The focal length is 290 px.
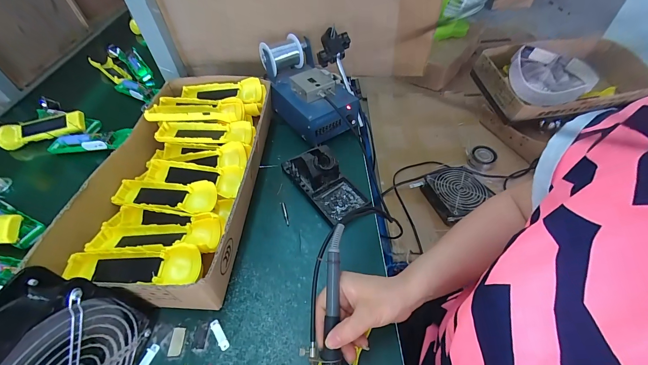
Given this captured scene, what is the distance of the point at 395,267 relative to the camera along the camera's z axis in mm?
589

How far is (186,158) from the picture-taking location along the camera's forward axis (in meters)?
0.489

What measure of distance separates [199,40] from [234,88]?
0.305 m

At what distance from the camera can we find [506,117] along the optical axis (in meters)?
0.750

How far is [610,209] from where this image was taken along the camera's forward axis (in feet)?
0.630

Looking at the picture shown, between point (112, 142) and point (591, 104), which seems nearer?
point (112, 142)

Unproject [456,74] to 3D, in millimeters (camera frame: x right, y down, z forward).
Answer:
(513, -419, 1108)

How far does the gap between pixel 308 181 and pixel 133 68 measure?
689 millimetres

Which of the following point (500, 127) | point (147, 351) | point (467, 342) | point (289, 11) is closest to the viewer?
point (467, 342)

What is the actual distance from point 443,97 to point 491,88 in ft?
0.660

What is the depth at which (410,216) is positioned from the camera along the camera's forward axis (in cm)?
66.1

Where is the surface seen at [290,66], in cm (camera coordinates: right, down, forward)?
(-7.0, -24.7, 60.8)

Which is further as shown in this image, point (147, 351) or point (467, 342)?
point (147, 351)

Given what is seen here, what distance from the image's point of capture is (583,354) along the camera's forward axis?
6.48 inches

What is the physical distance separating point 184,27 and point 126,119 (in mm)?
420

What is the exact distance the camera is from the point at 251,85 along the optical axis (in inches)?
22.19

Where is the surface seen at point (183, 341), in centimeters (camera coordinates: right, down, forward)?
(-16.7, 19.0, 34.1)

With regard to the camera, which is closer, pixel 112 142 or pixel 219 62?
pixel 112 142

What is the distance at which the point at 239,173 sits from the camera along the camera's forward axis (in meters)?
0.442

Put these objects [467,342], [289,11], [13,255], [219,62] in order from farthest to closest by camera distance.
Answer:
1. [219,62]
2. [289,11]
3. [13,255]
4. [467,342]

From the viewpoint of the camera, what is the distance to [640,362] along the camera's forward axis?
5.72 inches

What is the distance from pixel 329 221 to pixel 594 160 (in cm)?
30.8

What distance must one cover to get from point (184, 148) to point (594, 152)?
1.840ft
